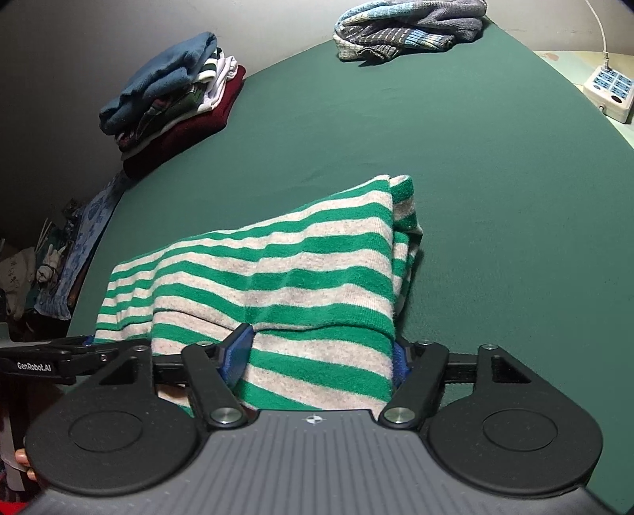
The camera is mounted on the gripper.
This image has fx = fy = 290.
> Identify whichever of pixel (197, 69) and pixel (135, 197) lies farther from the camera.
pixel (135, 197)
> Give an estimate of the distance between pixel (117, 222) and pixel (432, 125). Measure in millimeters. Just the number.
535
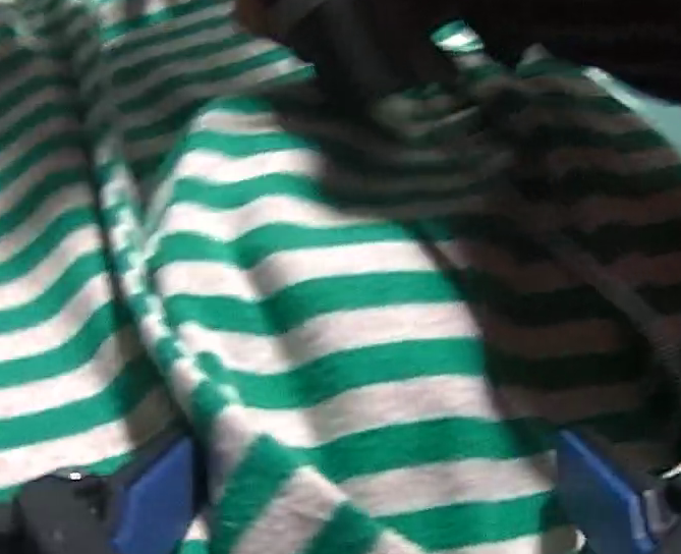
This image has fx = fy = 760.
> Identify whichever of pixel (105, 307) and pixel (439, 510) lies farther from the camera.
pixel (105, 307)
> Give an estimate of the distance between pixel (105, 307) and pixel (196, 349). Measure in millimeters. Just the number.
38
